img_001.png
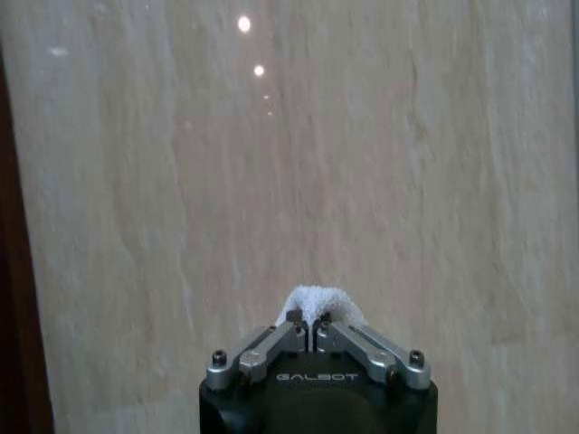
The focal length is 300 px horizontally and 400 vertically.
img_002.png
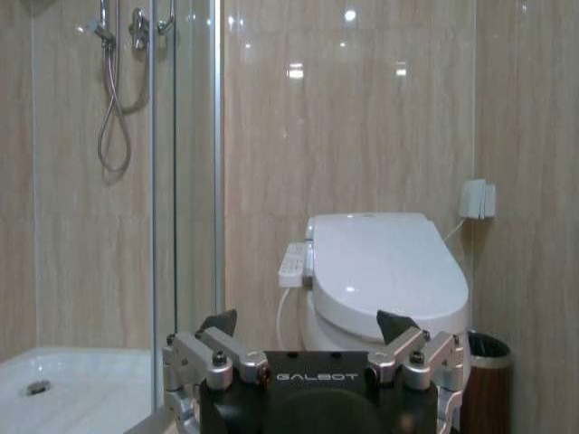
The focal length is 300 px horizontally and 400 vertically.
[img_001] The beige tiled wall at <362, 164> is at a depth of 0.246 metres.
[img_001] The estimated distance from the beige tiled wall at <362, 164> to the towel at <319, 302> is 0.105 metres.
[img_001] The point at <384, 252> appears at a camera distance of 0.249 metres.
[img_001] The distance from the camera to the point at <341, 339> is 0.152 metres.
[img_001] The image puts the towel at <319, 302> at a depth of 0.186 metres.
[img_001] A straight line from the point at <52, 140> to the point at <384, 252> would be 0.292 metres long.
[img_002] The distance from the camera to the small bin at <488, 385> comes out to 0.876 metres.
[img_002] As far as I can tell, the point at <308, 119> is 1.237 metres from the camera.
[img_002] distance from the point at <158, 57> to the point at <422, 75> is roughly 0.994 metres
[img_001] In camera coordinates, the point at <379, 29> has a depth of 0.242 metres.
